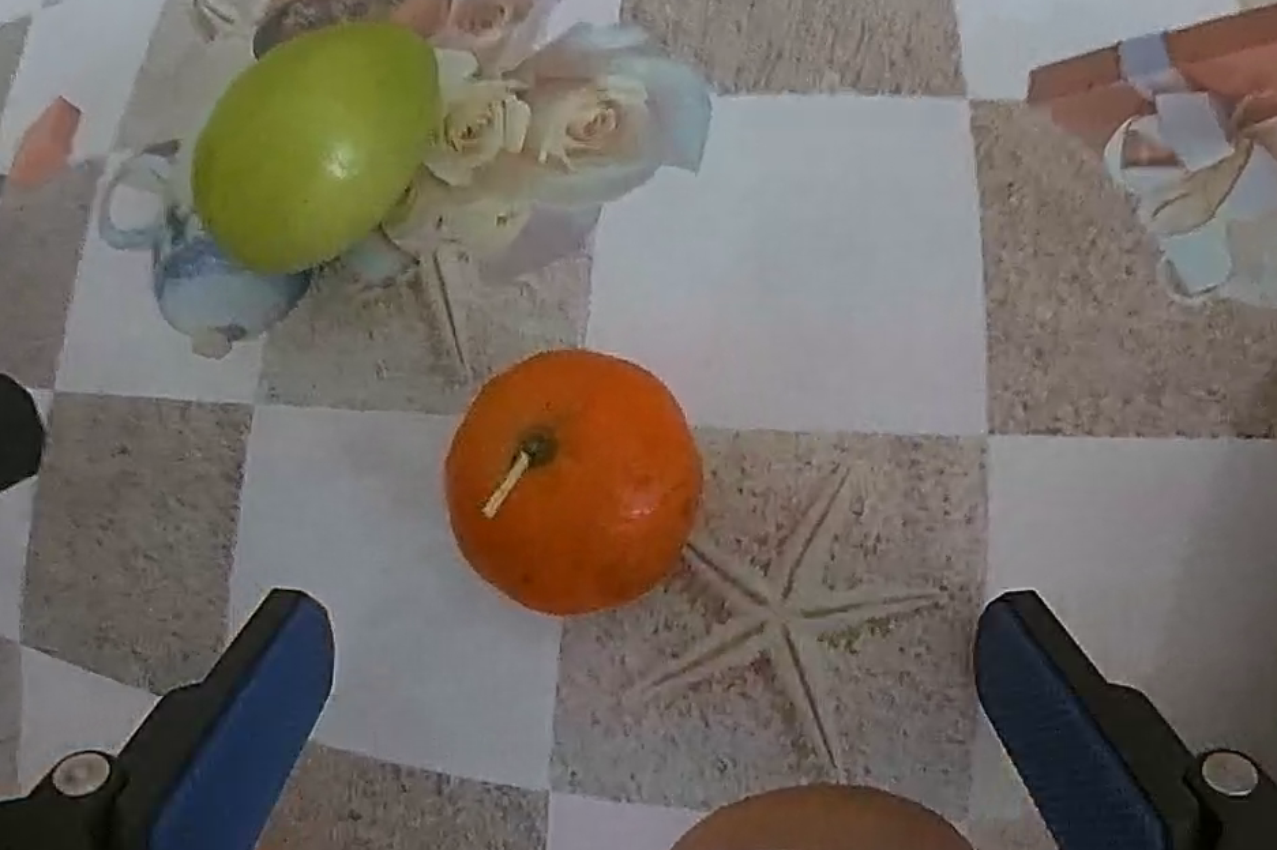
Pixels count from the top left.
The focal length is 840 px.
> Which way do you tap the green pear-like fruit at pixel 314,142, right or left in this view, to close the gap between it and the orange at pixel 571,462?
right
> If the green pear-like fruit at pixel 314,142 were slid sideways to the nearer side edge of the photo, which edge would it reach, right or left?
left
